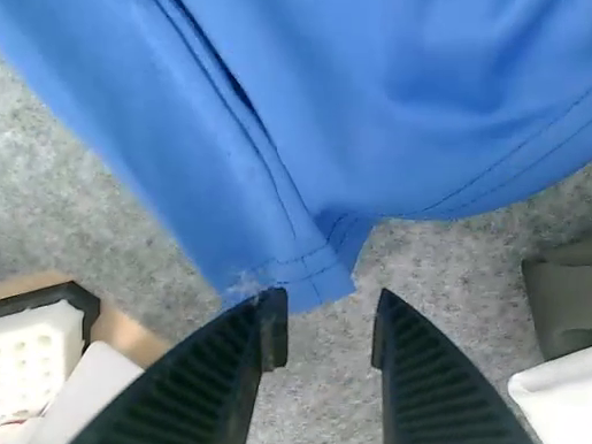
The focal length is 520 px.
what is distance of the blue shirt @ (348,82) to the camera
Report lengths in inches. roughly 6.2 in
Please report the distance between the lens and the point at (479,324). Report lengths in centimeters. roughly 19.9 cm
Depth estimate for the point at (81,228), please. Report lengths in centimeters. roughly 19.4 cm
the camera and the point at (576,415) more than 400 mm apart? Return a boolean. false
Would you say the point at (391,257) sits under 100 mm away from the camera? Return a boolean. false
